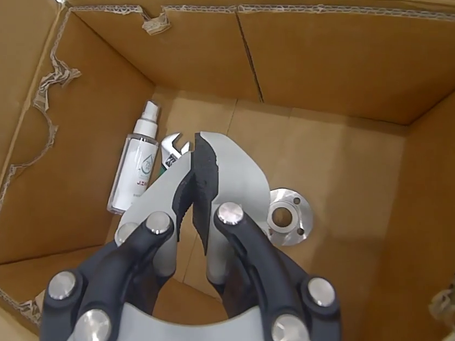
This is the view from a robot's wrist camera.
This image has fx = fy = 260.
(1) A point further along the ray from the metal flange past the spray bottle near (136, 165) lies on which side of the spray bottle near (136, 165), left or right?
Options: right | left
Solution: left
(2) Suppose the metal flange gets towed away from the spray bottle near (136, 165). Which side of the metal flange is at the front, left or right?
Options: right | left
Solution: right
